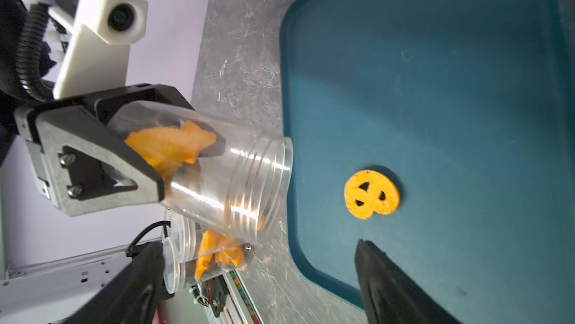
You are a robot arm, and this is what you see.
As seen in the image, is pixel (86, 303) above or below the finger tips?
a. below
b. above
a. below

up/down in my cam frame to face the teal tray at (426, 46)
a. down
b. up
b. up

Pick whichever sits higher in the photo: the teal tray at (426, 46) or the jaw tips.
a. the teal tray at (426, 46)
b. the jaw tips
a. the teal tray at (426, 46)

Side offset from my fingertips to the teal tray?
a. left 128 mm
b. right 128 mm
b. right 128 mm

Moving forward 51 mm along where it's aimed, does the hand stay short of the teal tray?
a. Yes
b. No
a. Yes

